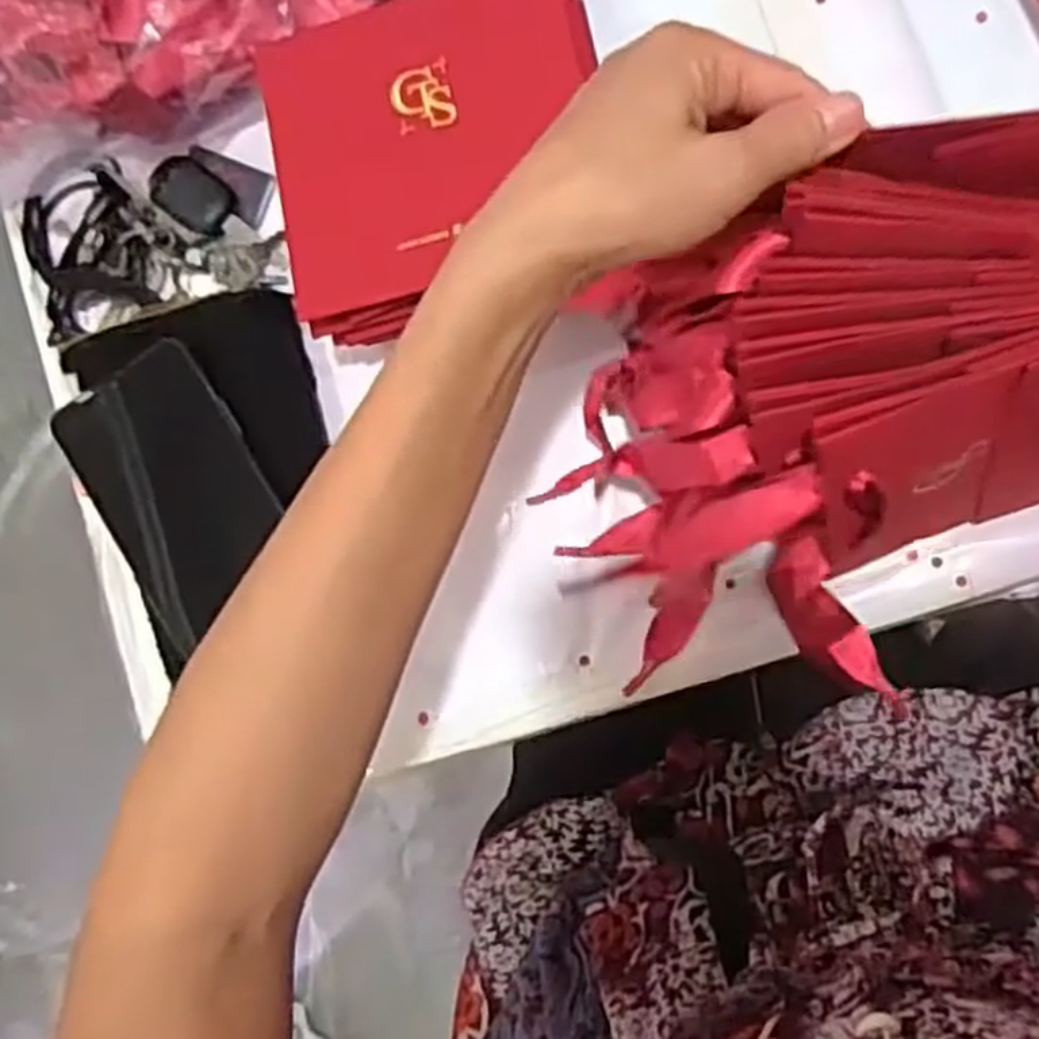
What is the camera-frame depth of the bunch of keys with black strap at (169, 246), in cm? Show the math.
Opposite edges: (22, 248), (273, 182)
True size across the line of sight ~ 12.9 cm
Size in pixels = sqrt((273 - 22)**2 + (248 - 182)**2) = 260 px
Focal length ~ 1010 px
Depth = focal length * true size / size in pixels = 1010 * 12.9 / 260 = 50.1 cm
